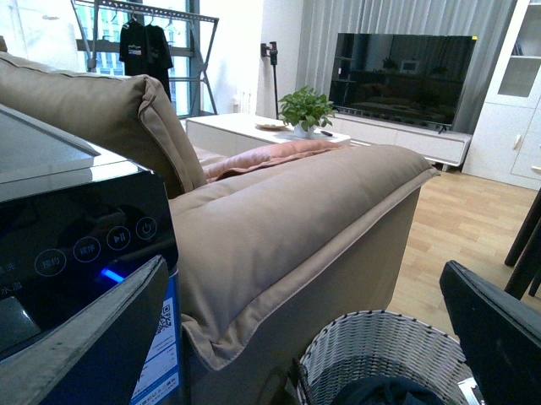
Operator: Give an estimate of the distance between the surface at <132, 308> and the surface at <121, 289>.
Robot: About 0.6 cm, straight-line.
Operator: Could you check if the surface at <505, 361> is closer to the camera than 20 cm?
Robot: yes
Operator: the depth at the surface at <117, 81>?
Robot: About 61.6 cm from the camera.
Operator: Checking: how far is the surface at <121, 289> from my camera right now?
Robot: Estimated at 8.1 cm.
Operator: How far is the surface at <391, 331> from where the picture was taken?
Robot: It's about 84.9 cm away.
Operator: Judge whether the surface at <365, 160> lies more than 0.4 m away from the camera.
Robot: yes
